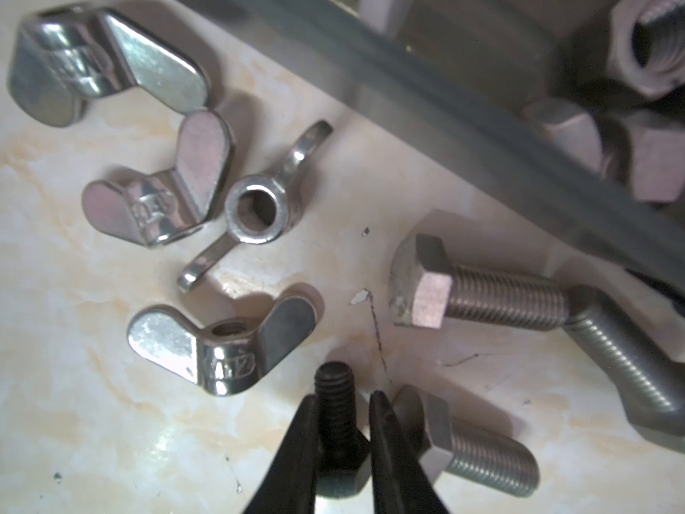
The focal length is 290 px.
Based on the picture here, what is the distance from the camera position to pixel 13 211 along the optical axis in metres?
0.097

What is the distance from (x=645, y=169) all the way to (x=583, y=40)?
0.123 feet

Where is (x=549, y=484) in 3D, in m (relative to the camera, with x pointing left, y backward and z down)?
(-0.082, -0.114, 0.083)

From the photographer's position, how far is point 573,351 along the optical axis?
101mm

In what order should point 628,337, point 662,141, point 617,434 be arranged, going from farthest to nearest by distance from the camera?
point 617,434 > point 628,337 > point 662,141

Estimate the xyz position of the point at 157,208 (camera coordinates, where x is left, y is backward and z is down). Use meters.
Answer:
(0.050, -0.078, -0.012)

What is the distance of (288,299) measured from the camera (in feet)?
0.310

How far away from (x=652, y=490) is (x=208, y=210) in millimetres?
188

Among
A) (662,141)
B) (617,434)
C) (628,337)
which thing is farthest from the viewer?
(617,434)

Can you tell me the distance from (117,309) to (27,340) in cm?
3.8

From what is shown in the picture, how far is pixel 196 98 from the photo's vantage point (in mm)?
81

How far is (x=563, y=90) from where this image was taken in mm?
80

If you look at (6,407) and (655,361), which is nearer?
(655,361)

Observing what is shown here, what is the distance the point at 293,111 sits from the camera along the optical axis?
0.086m

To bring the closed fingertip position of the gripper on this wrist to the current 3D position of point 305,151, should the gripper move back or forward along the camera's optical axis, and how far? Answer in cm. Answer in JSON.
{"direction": "back", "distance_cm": 3.0}

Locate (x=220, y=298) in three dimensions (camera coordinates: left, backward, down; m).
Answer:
(0.042, -0.101, 0.013)

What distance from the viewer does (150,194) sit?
7.7 cm

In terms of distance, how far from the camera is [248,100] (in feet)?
0.280

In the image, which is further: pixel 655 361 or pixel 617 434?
pixel 617 434

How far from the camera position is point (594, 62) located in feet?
0.233

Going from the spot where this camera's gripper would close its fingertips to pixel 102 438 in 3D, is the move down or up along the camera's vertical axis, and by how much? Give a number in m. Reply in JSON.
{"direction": "down", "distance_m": 0.018}

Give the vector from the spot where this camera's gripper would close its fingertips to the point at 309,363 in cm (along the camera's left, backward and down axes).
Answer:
(1.4, -0.9, -1.3)

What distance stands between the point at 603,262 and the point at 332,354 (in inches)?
3.74

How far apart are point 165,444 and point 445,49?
6.38 inches

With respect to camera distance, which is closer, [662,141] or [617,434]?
[662,141]

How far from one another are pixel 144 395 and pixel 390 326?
0.096 metres

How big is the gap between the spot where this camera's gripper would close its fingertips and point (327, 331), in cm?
2.6
